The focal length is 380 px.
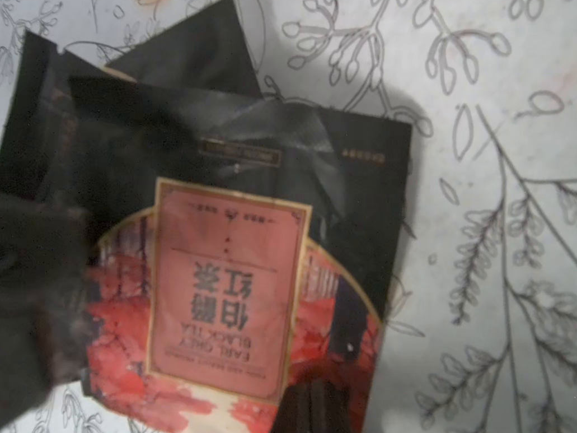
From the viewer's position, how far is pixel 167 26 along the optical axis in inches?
5.18

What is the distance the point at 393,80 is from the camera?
0.301 feet

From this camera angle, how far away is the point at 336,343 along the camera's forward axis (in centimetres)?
9.2

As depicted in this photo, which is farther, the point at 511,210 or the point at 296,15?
the point at 296,15

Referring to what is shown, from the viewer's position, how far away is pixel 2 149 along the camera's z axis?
108 mm

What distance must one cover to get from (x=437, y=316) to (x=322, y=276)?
28 millimetres

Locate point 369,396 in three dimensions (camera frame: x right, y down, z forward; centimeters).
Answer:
(2.0, 4.1, 9.5)

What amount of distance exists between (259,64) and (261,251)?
55 mm

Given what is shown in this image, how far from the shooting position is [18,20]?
0.592 feet

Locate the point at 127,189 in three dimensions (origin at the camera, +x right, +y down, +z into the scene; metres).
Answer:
(-0.040, -0.007, 0.095)

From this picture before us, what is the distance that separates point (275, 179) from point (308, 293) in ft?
0.086

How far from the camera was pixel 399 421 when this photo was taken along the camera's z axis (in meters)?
0.092

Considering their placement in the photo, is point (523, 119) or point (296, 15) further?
point (296, 15)

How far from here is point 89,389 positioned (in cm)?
11.4

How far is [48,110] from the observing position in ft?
0.342

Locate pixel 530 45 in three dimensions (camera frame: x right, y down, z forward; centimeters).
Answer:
(5.3, -3.5, 7.7)

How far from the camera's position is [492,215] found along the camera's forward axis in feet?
0.267

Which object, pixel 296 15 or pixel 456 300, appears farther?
pixel 296 15

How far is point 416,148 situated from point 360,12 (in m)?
0.038

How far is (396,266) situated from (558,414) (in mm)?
42

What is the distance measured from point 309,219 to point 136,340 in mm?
56
